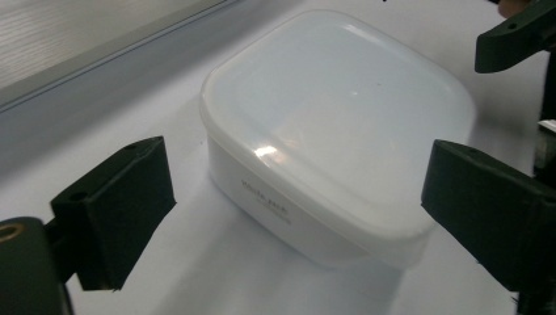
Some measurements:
> Does the camera see the surface at (477, 265) from a shorter distance than the surface at (181, 263)? (yes/no)
No.
> the depth at the surface at (188, 269)? Measure in meters. No need to be exact.
0.14m.
> In this picture, how far from the camera is the surface at (252, 267)? Measure in meters. No need to be exact.
0.15m.
> Would the surface at (505, 75) be farther from the viewpoint than the surface at (487, 110)? (yes/no)
Yes.
> How far is the surface at (253, 229) from me, looking through this camera? Measure in meters. No need to be exact.
0.16m.
> Please determine how far apart the surface at (487, 110) and the surface at (252, 267) are. Measure in meters. No need to be exact.
0.26m.
